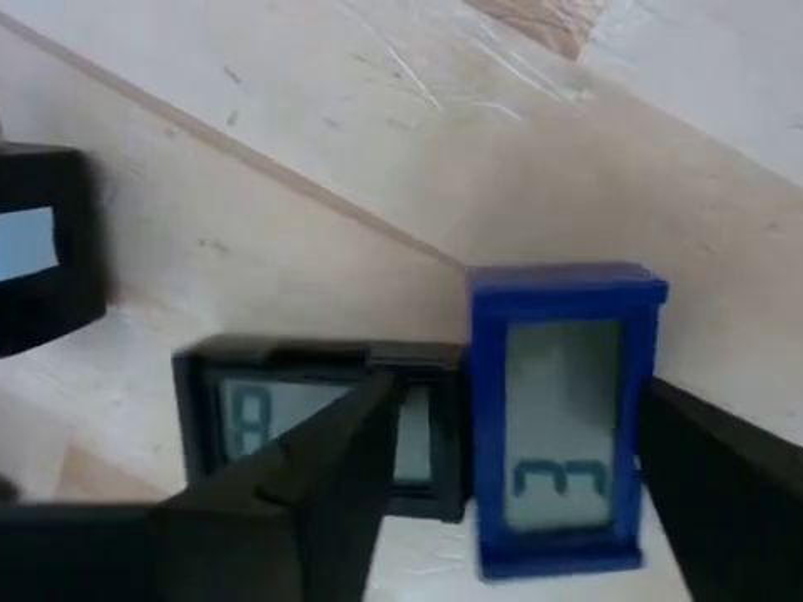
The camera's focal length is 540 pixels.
Operator: Move the jaws to point at the black charger near <17, 266>: how far each way? In inches, please. Roughly is fine. Leave out the unit. Positive means right and down.
Robot: [-4, -1]
Operator: how far to strafe and how far to raise or lower to aim at the blue display clip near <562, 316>
In inches, please. Roughly is fine. Leave out the unit. Use signs: + is right and down.
Robot: [0, -1]
Operator: Along the viewing direction, how far away is the blue display clip? In inches, please. Roughly is fine. Leave out the unit.
Robot: 3
